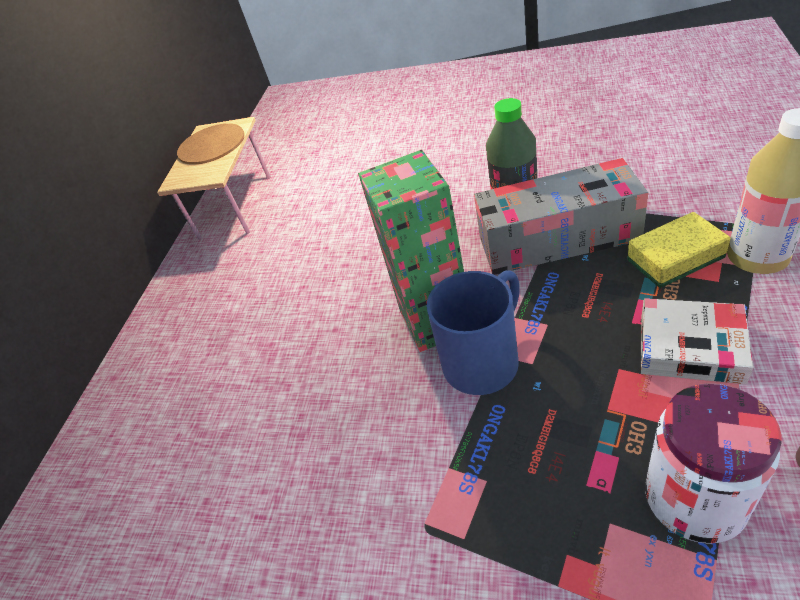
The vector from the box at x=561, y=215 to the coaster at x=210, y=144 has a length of 52.1 centimeters.
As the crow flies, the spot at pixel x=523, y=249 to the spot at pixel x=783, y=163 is 25.9 centimeters.
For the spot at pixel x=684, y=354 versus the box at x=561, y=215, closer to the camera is the spot at pixel x=684, y=354.
